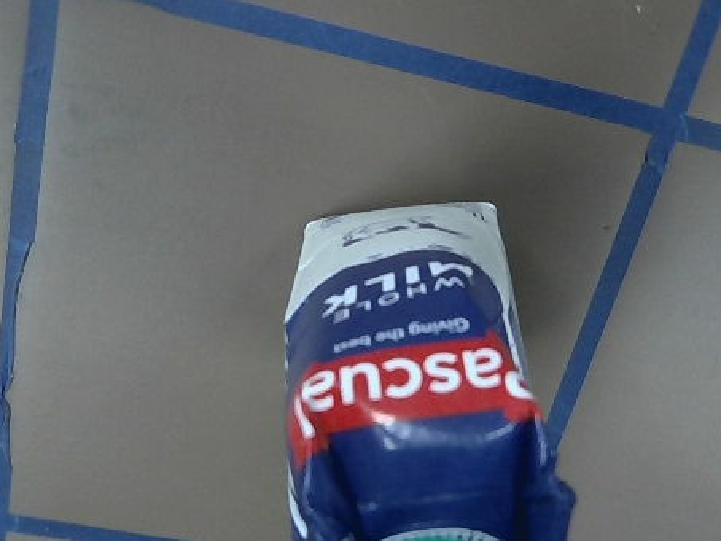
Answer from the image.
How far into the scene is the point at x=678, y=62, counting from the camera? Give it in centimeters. 28.1
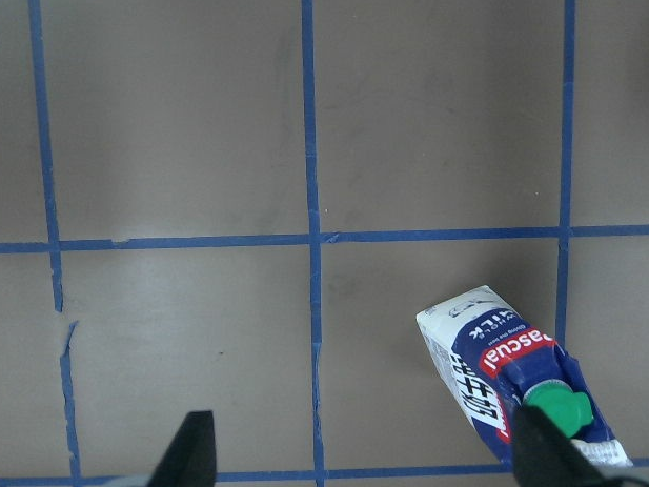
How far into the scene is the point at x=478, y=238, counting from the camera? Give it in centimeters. 46.3
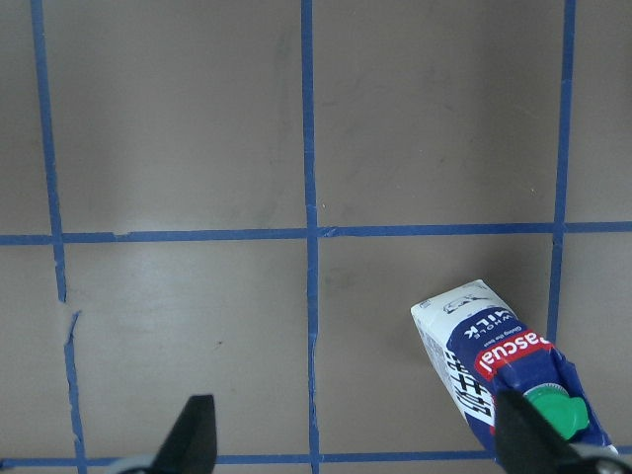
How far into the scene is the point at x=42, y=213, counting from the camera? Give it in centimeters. 43.6
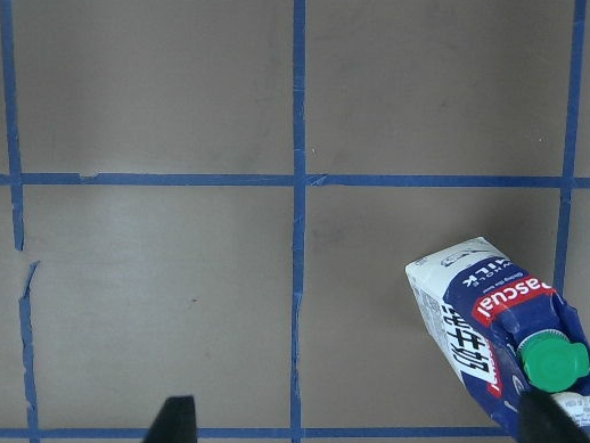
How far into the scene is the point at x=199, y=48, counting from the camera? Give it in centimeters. 44.4
